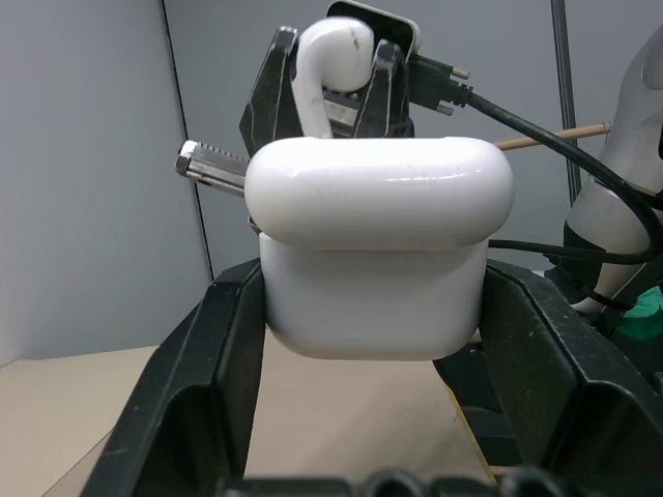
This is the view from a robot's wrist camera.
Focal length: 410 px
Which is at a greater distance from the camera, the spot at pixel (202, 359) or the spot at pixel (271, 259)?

The spot at pixel (271, 259) is farther.

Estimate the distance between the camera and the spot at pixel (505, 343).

It's about 7.9 cm away.

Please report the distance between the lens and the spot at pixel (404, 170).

Maybe 7.1 cm.

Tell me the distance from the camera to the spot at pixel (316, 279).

I'd say 8.6 cm.

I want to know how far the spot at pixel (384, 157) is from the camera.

Depth: 7.2 cm.

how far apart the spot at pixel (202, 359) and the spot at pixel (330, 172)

Just about 3.7 cm.

